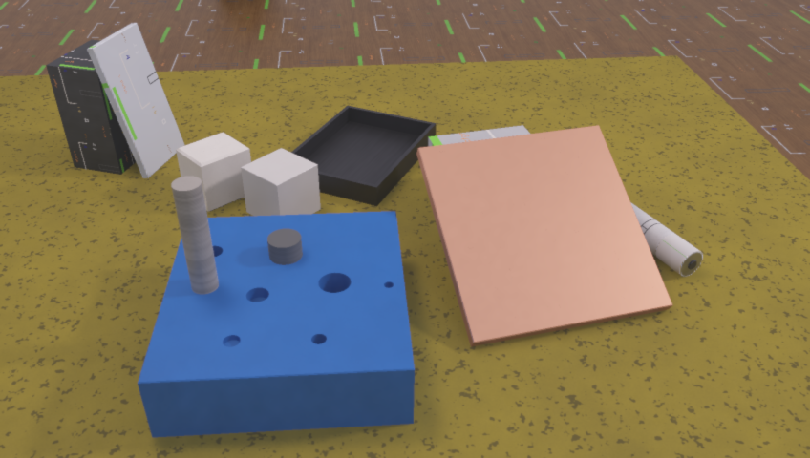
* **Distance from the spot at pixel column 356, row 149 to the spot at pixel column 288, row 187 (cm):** 11
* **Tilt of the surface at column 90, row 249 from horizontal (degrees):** 0
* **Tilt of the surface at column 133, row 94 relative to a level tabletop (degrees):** 77
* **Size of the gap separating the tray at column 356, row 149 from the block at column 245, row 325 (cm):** 6
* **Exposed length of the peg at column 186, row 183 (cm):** 6
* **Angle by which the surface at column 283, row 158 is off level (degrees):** 0
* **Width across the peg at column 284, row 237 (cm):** 2
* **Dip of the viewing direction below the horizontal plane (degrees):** 34
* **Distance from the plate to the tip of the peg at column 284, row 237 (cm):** 1
